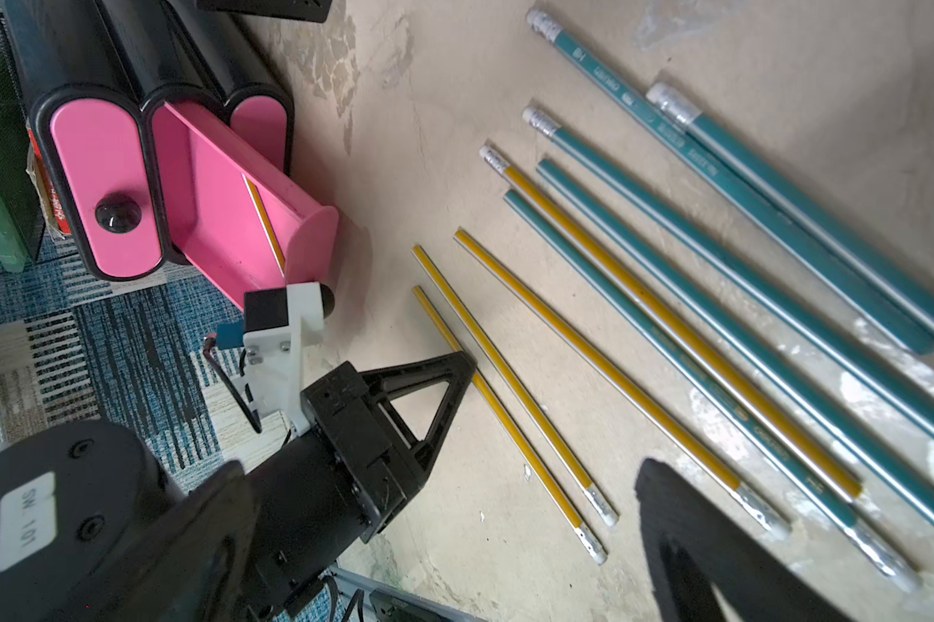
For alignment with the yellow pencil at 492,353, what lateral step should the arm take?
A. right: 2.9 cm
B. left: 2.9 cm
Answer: A. right: 2.9 cm
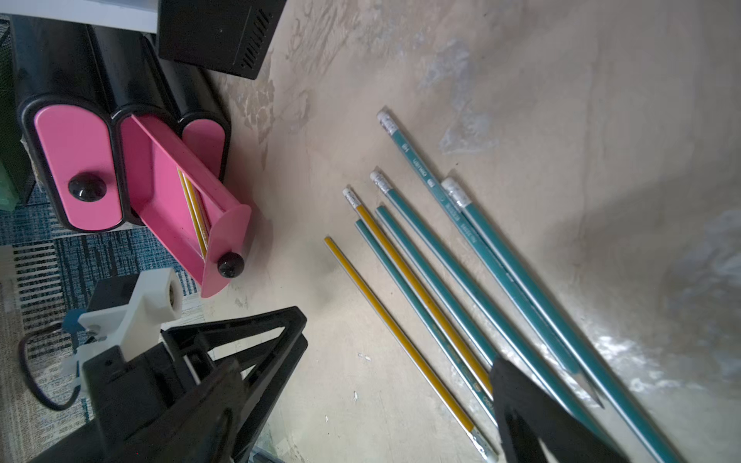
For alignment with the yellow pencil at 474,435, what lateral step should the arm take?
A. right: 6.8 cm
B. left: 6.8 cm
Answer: A. right: 6.8 cm
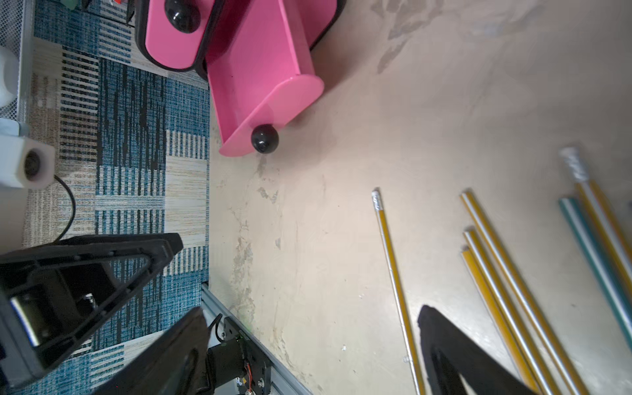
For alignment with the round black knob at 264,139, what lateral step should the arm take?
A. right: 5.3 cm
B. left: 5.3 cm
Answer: B. left: 5.3 cm
